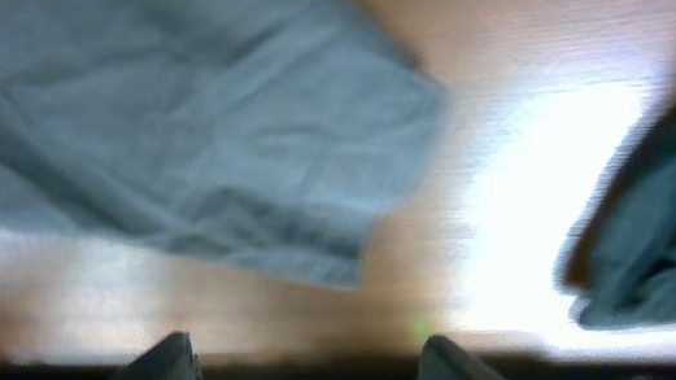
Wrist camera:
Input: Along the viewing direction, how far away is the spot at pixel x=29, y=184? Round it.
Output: It's about 27 cm away.
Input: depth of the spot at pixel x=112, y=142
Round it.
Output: About 25 cm from the camera.
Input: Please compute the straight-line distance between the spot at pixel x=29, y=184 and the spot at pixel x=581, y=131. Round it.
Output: Around 34 cm.
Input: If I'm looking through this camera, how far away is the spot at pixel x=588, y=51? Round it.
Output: Around 21 cm.
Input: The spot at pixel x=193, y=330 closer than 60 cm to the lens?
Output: Yep
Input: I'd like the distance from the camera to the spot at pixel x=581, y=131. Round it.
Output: 23 cm, roughly.
